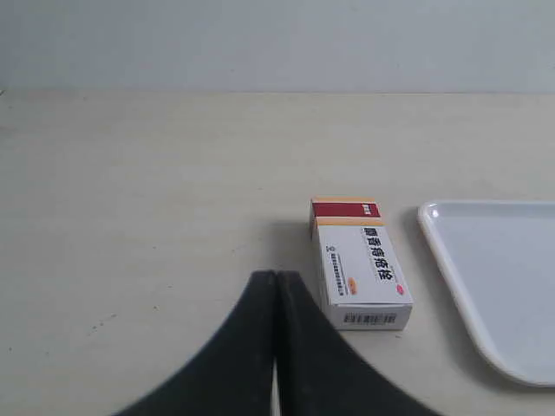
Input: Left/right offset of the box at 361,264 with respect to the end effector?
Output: Right by 64 mm
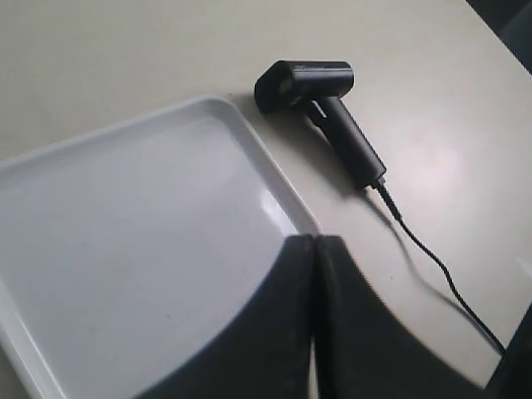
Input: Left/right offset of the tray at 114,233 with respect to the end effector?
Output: Left by 156 mm
